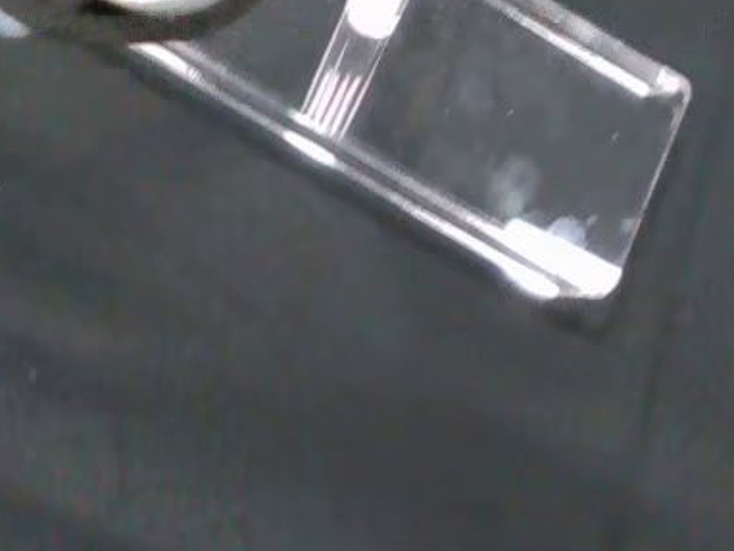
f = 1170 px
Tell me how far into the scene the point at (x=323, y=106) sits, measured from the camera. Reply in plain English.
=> In this image, the depth of the point at (x=323, y=106) is roughly 33.5 cm.
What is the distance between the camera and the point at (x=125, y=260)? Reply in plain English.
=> From where the picture was taken, the point at (x=125, y=260) is about 29.3 cm away.
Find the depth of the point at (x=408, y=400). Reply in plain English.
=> Seen from the camera, the point at (x=408, y=400) lies at a depth of 30.1 cm.
